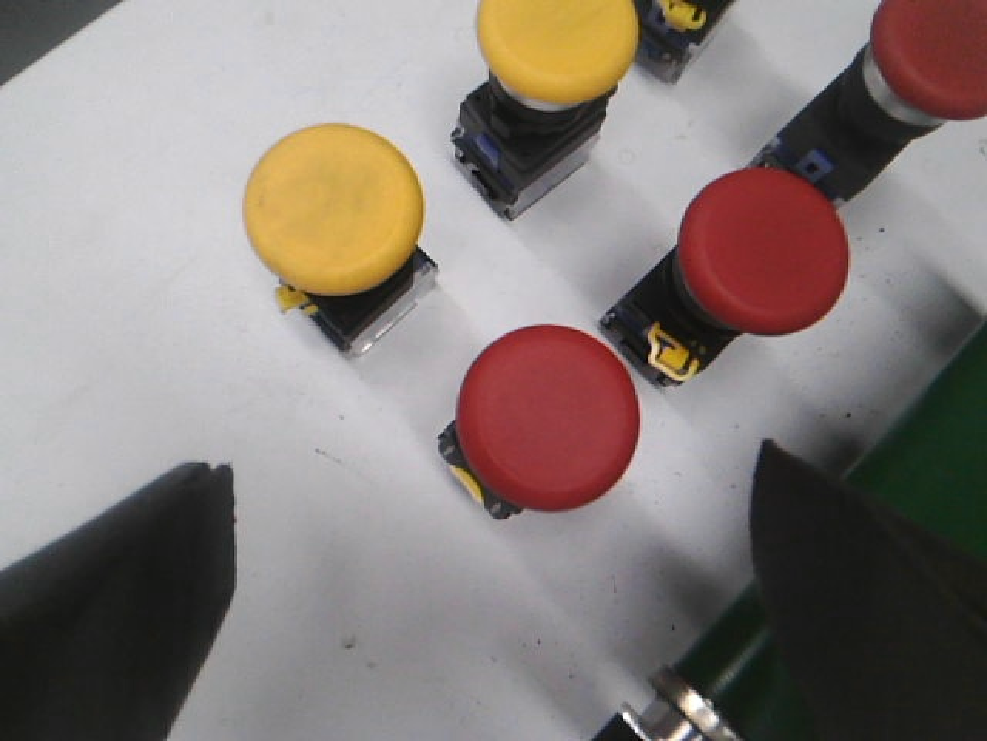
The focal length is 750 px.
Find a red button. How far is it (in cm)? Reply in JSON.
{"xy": [546, 416], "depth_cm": 15.4}
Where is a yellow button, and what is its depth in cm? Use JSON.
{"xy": [333, 201], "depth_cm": 16.0}
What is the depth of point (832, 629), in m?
0.085
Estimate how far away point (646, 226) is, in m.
0.244
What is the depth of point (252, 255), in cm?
23.1
